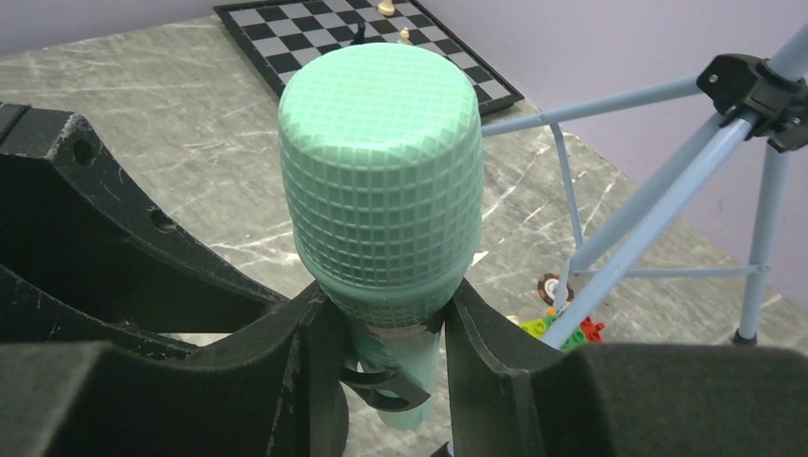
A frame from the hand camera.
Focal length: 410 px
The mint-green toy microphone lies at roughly 68 mm from the camera.
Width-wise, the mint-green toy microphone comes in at 39 mm.
